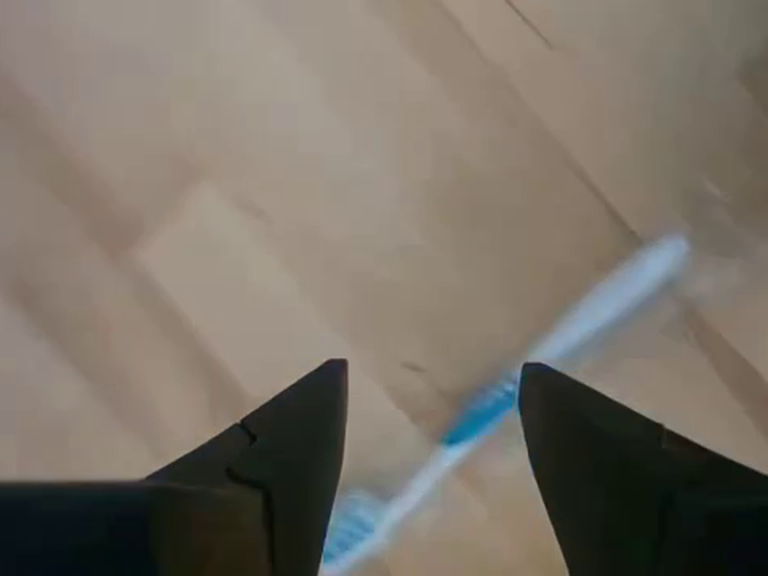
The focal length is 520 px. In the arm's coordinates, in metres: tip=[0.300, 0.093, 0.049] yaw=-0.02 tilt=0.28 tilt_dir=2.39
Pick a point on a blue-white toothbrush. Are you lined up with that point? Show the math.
Blue-white toothbrush: at (365, 520)
Going straight down, the gripper lands at: (468, 317)
Error right in the picture ~ -0.034 m
Error up in the picture ~ -0.074 m
Picture right, in the arm's axes = (cos(yaw), sin(yaw)) = (cos(-0.02), sin(-0.02)) = (1.000, -0.020)
Picture up, in the arm's axes = (-sin(yaw), cos(yaw)) = (0.020, 1.000)
Move = error right * picture right + error up * picture up = -0.034 * (1.000, -0.020) + (-0.074) * (0.020, 1.000) = (-0.035, -0.073) m
New position = tip + move = (0.300, 0.093) + (-0.035, -0.073) = (0.265, 0.020) m
Distance to move = sqrt((-0.035)**2 + (-0.073)**2) = 0.081 m
Lined up (within 0.02 m)? 0.081 >= 0.02, so no
